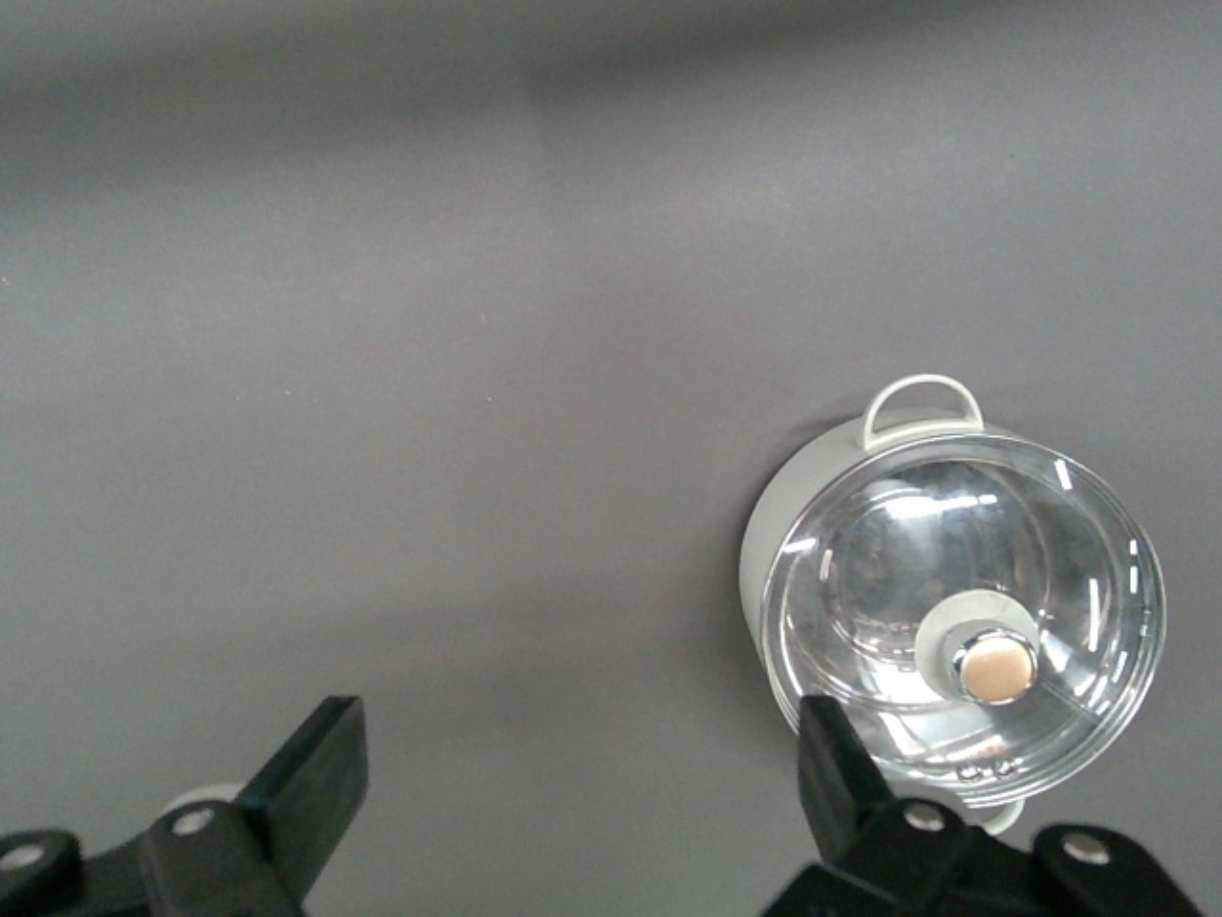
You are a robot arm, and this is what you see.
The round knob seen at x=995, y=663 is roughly 4.3 cm across.
